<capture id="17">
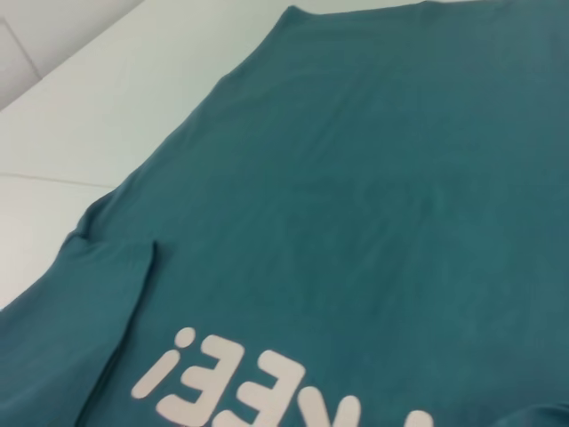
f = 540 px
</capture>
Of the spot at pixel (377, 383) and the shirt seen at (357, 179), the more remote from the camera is the shirt seen at (357, 179).
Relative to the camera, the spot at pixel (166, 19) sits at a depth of eight hundred sixty-two millimetres.
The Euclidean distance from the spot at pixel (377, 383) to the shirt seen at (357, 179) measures one hundred seventy-nine millimetres.
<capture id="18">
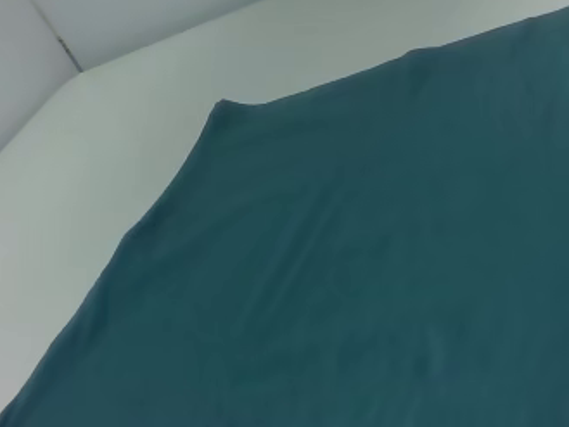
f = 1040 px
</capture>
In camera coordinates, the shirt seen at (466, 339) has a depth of four hundred seventy-six millimetres.
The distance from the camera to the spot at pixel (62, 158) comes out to one thousand nine millimetres.
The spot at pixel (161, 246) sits seven hundred twenty-two millimetres from the camera.
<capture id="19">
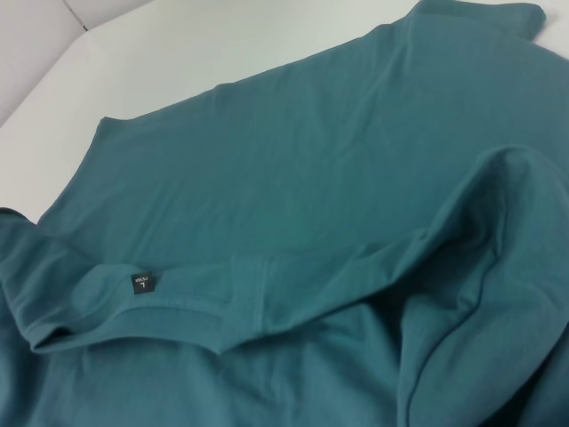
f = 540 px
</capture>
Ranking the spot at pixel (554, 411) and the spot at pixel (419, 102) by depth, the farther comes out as the spot at pixel (419, 102).
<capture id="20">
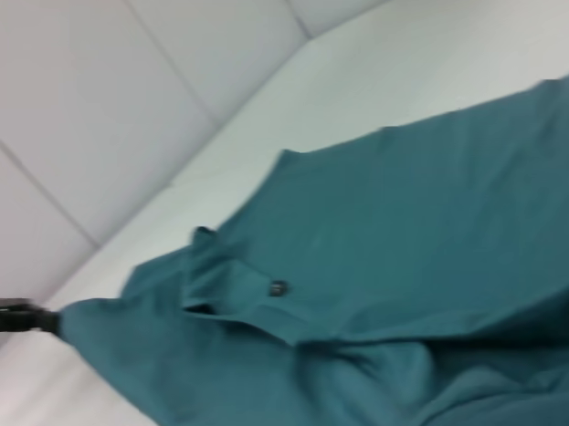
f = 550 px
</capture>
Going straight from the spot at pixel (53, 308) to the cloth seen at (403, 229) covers six hundred sixty-six millimetres.
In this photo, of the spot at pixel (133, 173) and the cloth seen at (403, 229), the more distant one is the spot at pixel (133, 173).
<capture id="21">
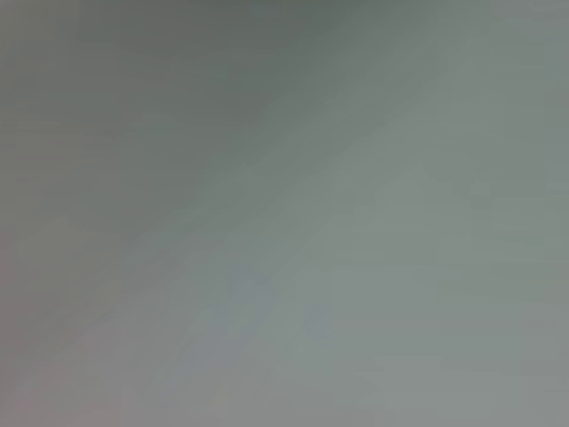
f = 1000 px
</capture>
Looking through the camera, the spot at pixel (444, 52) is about seven hundred twenty millimetres away.
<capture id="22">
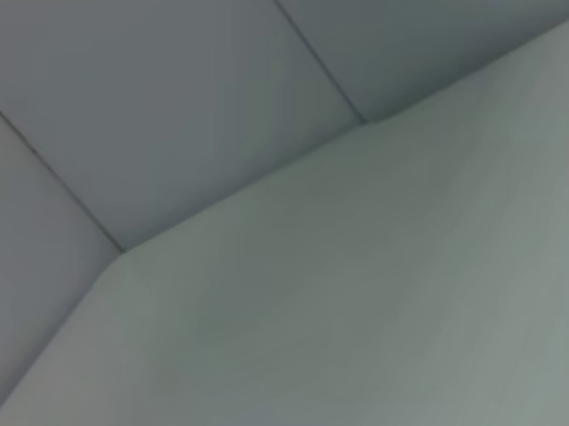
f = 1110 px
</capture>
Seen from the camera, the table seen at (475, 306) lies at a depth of six hundred seventy-six millimetres.
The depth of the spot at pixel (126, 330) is one thousand one hundred three millimetres.
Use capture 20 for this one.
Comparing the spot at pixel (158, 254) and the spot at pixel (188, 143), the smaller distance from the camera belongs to the spot at pixel (158, 254).
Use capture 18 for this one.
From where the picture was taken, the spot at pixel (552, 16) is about six hundred ninety-one millimetres away.
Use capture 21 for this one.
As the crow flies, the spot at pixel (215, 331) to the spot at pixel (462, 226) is one hundred forty millimetres.
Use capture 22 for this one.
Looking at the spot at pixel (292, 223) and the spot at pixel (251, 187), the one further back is the spot at pixel (251, 187).
